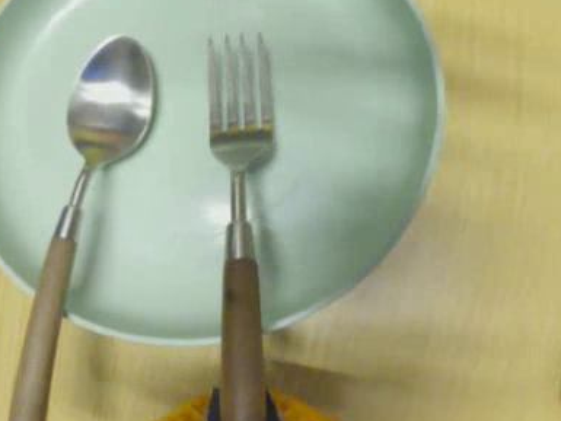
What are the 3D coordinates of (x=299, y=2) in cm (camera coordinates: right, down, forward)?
(1.0, -10.5, 18.8)

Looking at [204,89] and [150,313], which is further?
[204,89]

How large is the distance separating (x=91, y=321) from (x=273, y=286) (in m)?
0.068

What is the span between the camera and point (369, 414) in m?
0.171

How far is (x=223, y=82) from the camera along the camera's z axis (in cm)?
18.5

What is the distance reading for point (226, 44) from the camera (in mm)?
188

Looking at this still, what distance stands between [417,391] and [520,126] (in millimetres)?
136

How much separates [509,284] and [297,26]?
15.3 cm

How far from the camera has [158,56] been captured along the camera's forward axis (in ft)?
0.623

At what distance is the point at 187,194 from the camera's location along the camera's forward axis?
0.182 metres

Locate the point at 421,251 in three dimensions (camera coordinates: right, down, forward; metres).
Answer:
(0.056, 0.019, 0.179)

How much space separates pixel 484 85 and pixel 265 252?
5.00 inches

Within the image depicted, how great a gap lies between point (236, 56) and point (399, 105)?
72 mm

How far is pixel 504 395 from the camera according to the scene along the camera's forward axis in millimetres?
169

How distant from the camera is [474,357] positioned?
6.78 inches

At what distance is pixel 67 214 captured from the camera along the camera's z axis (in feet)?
0.526

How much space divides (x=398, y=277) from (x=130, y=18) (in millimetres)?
174

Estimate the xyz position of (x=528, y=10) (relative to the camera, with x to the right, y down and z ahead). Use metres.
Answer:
(0.128, -0.113, 0.193)

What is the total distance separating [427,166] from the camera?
0.158m
